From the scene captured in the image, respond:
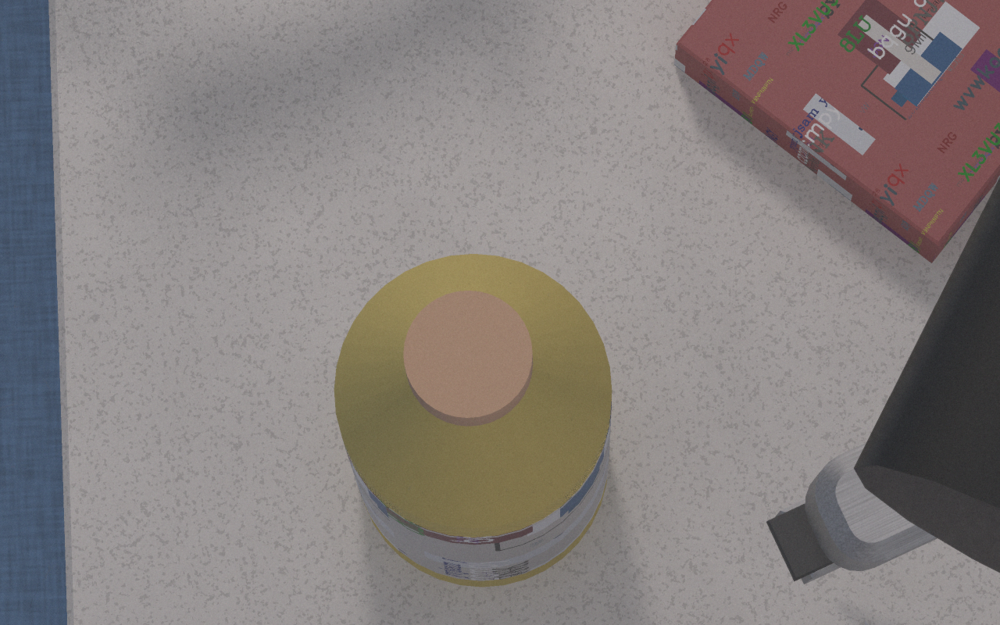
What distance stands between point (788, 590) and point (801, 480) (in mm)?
30

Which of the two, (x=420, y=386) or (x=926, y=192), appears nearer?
(x=420, y=386)

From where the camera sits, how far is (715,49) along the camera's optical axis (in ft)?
4.128

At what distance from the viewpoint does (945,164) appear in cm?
125.2

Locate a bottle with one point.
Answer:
[476, 418]

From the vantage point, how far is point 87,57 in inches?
50.69

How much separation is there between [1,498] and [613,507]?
85.8 cm

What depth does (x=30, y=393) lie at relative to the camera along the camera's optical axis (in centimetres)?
209.1

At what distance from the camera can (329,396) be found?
4.167 feet

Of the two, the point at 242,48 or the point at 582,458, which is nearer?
the point at 582,458

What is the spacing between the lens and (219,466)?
4.158 ft

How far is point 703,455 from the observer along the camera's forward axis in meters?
1.266

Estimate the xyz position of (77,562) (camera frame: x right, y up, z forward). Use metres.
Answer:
(-0.113, -0.067, 1.264)

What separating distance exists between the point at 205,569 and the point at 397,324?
0.159 meters

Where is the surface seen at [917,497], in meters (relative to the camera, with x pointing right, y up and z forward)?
(0.078, -0.034, 0.878)

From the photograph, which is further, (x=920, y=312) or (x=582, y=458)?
(x=920, y=312)

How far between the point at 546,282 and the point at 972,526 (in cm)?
28.2

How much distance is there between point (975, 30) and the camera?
125.8 cm
